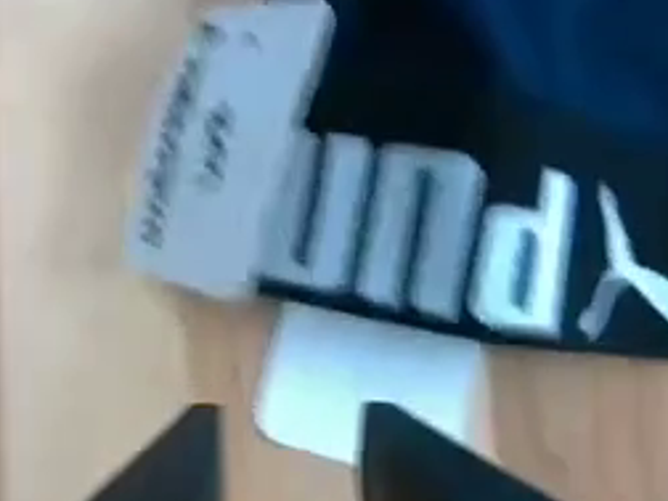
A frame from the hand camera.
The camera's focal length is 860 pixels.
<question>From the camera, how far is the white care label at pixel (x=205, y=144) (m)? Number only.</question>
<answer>0.156</answer>
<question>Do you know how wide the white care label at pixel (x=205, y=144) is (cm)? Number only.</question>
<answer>2.5</answer>
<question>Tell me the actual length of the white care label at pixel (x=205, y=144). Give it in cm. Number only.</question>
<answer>5.4</answer>
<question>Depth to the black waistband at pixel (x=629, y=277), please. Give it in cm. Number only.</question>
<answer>15.1</answer>
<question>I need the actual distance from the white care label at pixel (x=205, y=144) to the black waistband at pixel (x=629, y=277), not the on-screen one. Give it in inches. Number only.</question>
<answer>3.1</answer>
